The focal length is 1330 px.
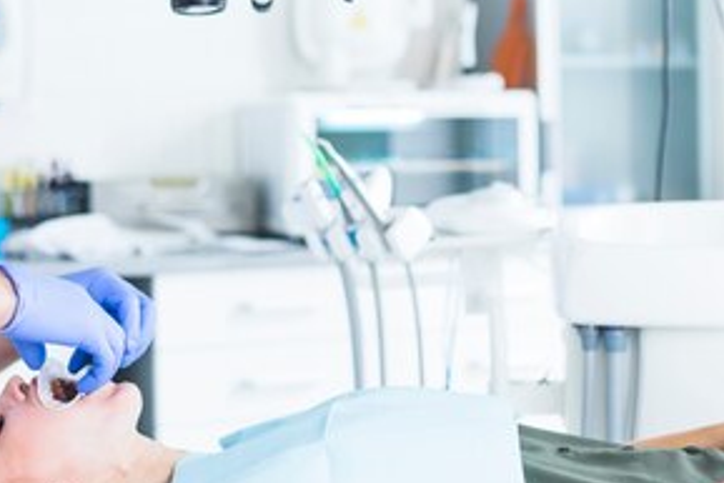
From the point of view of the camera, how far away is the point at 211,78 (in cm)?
340

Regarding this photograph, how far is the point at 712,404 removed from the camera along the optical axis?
184cm

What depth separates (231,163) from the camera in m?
3.43

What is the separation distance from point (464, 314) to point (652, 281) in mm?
1227

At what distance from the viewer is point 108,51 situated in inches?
129

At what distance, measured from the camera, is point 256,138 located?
129 inches

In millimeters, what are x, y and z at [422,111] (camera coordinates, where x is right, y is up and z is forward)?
(139, 305, 3134)

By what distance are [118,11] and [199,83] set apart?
0.91 feet

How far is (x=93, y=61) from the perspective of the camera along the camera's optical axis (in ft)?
10.7

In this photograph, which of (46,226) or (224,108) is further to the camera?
(224,108)

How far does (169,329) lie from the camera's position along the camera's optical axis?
2.73 metres

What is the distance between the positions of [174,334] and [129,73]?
0.86m

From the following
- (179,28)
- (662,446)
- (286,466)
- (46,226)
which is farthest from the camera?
(179,28)

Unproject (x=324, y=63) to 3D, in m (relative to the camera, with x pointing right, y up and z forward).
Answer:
(-0.09, 0.44, 3.32)

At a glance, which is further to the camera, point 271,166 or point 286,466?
point 271,166

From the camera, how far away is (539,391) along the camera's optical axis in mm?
2074

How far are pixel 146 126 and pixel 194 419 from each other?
890 millimetres

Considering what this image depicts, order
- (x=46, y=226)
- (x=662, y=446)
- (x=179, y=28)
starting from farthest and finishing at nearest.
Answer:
(x=179, y=28) > (x=46, y=226) > (x=662, y=446)

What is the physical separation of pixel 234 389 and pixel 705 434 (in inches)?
52.0

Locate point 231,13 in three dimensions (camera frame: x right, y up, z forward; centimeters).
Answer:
(-34, 59, 341)

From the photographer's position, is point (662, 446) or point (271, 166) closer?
point (662, 446)

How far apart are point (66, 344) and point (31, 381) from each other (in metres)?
0.18

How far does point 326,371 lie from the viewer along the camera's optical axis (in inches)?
114
